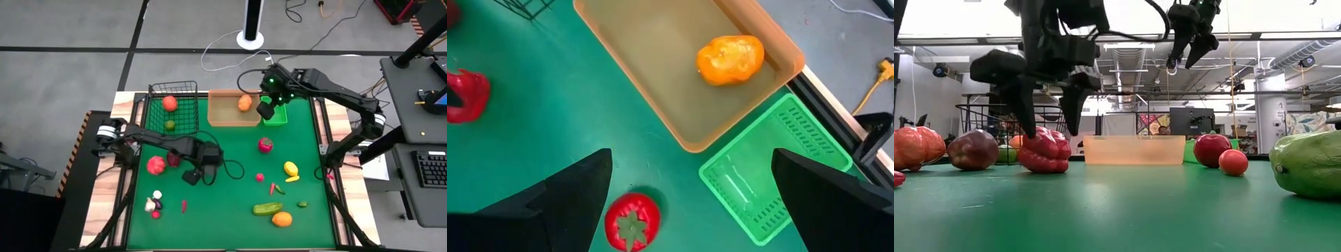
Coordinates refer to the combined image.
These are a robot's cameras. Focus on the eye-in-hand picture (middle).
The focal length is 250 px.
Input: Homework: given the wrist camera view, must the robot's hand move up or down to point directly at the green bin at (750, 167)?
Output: down
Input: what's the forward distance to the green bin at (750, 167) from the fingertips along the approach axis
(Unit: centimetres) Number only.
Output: 20.2
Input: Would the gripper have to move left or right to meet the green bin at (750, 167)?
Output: right
